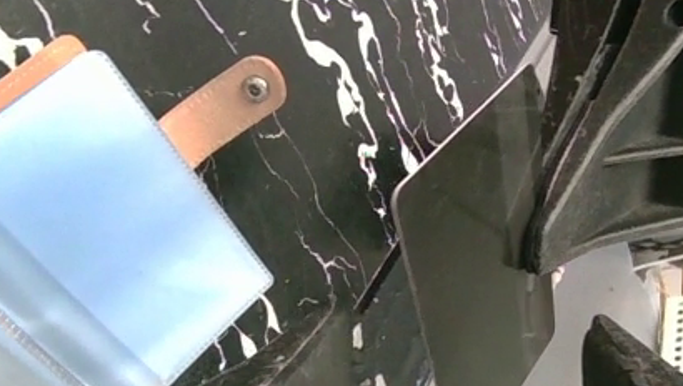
If you stretched a string from the surface at (503, 142) straight to the surface at (10, 293), how long would it be? Round it. Don't use digits.

Fourteen centimetres.

The surface at (503, 142): less than 21 centimetres from camera?

Yes.

I'd like the distance from the camera to the surface at (10, 293). Round it. Don't use digits.

Twenty-one centimetres.

Looking at this photo, what's the depth of the surface at (269, 252)? Round it. Don't use digits.

Thirty-one centimetres.

At what distance from the camera does the surface at (302, 328) appear? Round it. Don't use digits.

Thirteen centimetres.

i need the depth for the surface at (127, 12)
Round it. Don't use digits.

Twenty-seven centimetres.

Which lies at a shorter distance from the camera: the surface at (652, 335) or the surface at (432, 117)?

The surface at (432, 117).

Tell me how far it is between the surface at (652, 335) and the surface at (302, 328). Round it. Don't use digits.

Eighty-one centimetres.

